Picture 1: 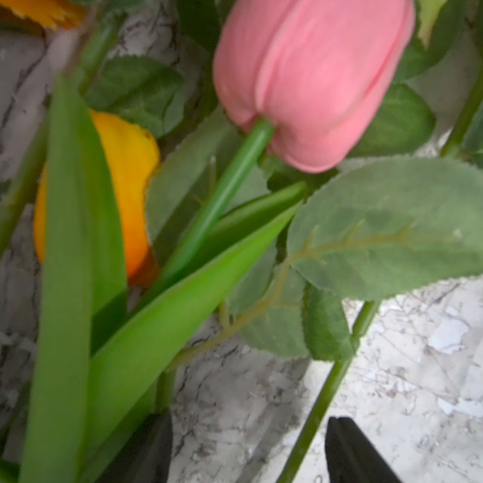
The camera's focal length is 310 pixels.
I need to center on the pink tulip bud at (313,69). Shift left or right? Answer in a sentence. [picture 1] Aligning the TCP with the pink tulip bud at (313,69) requires a shift to the right.
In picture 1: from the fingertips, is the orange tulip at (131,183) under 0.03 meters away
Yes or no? No.
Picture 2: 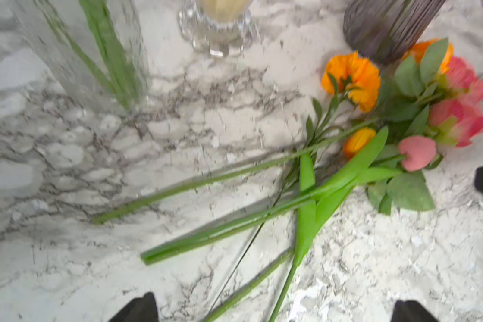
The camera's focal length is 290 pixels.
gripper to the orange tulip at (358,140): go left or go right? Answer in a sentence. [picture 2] The lateral correction needed for the orange tulip at (358,140) is to the right.
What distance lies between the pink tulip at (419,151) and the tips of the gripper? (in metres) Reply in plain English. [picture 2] Distance from the fingertips to the pink tulip at (419,151): 0.289 meters.
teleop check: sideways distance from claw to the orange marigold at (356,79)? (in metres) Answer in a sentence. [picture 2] Taken left-right from the claw, the orange marigold at (356,79) is located 0.100 meters right.
